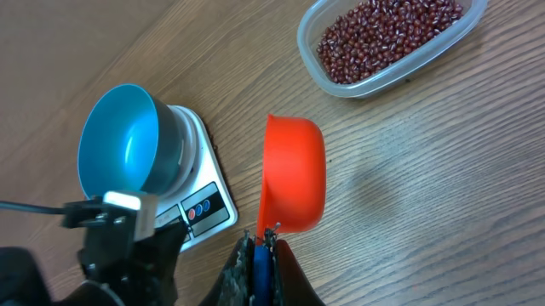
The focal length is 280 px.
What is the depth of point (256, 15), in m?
0.422
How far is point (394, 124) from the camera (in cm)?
30.3
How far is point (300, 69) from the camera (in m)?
0.370
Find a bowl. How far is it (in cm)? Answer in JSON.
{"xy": [129, 152], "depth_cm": 43.4}
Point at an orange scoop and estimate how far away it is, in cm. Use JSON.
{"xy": [292, 203], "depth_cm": 12.1}
